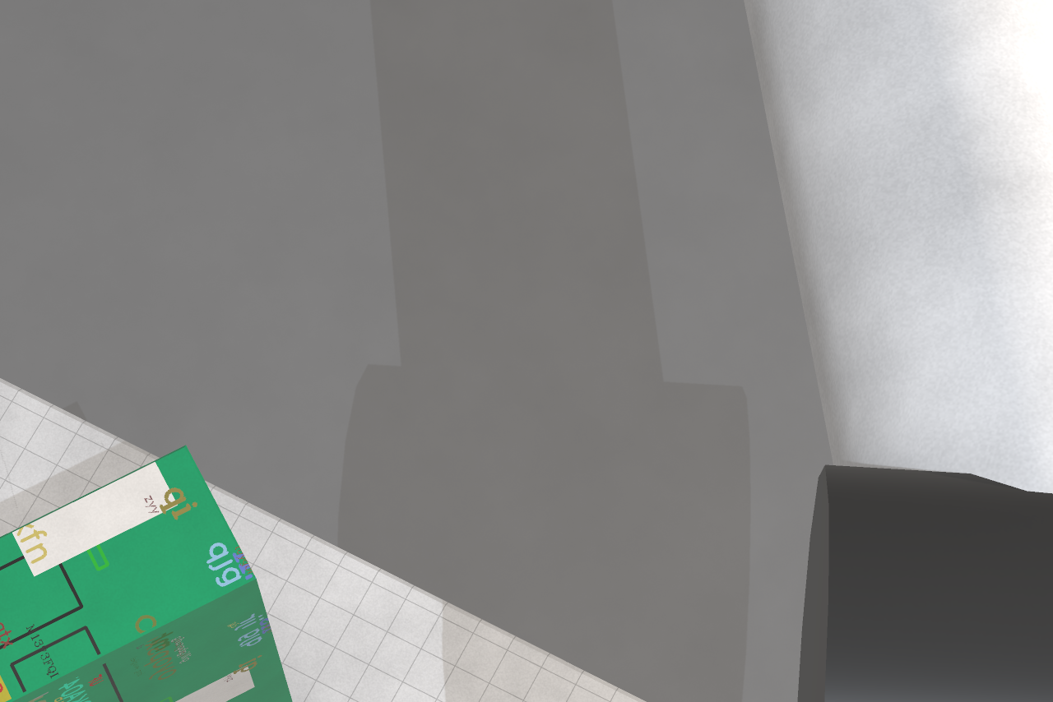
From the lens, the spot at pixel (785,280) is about 2.02 m away.
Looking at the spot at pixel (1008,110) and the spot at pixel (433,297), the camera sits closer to the spot at pixel (1008,110).
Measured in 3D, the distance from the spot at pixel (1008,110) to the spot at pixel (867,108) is 0.03 m.
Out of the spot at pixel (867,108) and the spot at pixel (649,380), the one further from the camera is the spot at pixel (649,380).
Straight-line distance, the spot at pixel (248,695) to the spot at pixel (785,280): 0.88 m.
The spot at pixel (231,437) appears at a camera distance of 1.98 m.
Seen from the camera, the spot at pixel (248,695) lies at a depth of 1.20 m.
